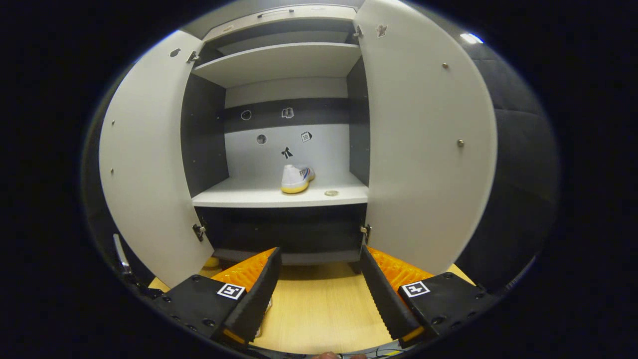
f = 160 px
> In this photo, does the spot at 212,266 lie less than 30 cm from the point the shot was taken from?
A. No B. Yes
A
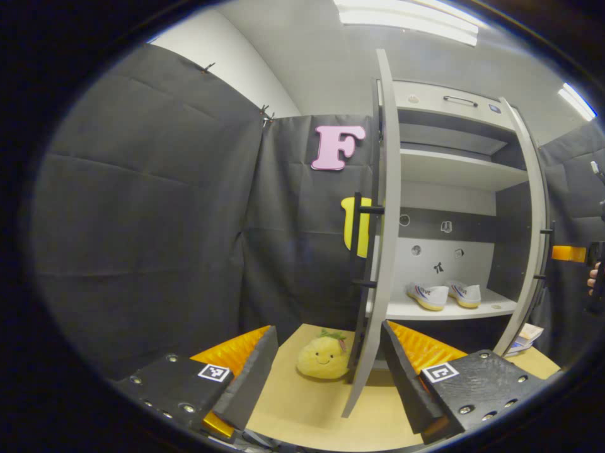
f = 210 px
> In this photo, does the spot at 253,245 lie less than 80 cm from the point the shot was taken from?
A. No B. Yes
A
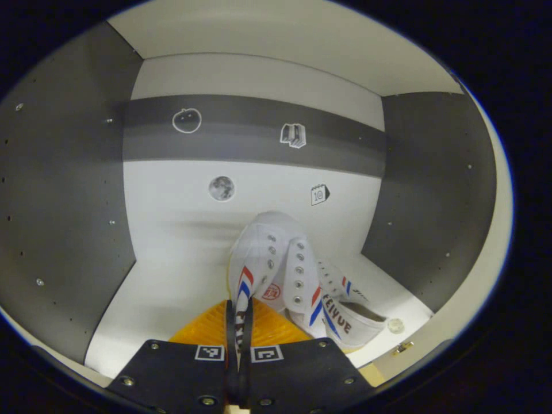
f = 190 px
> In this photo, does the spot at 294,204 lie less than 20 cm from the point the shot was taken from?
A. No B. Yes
A
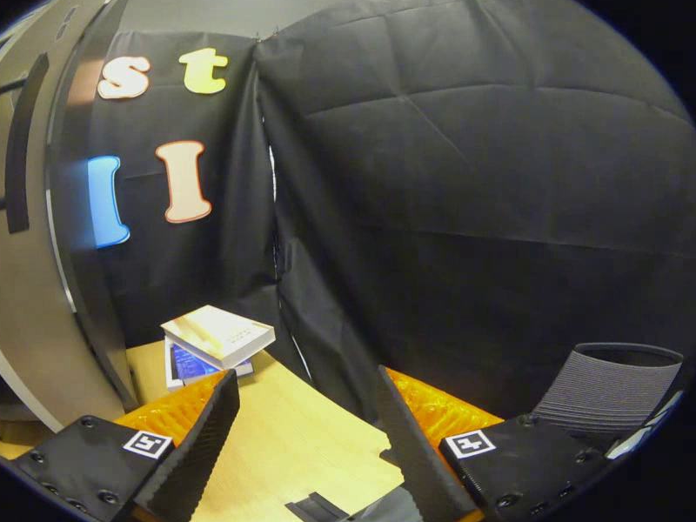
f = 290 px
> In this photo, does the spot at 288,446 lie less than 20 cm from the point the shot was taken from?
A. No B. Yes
A
